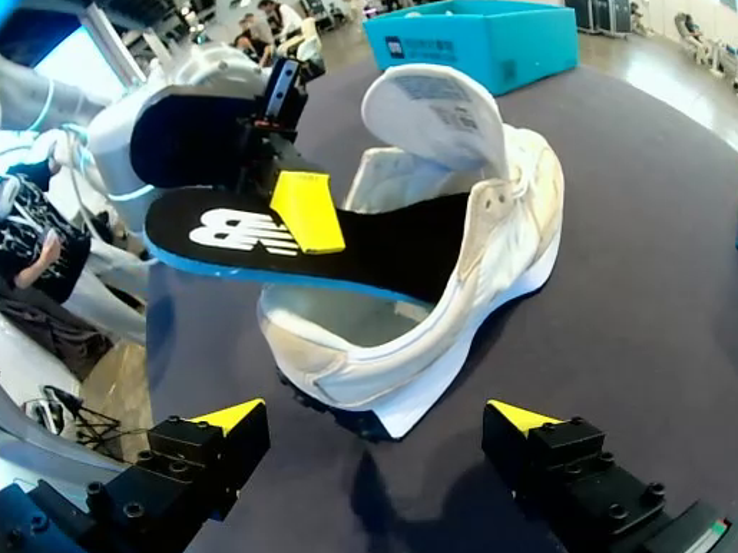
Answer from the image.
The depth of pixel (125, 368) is 1570 millimeters.
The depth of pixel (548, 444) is 60 millimeters.
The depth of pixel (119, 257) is 1214 millimeters.
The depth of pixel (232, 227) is 117 millimeters.
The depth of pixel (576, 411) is 148 millimeters.
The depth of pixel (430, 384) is 172 millimeters.
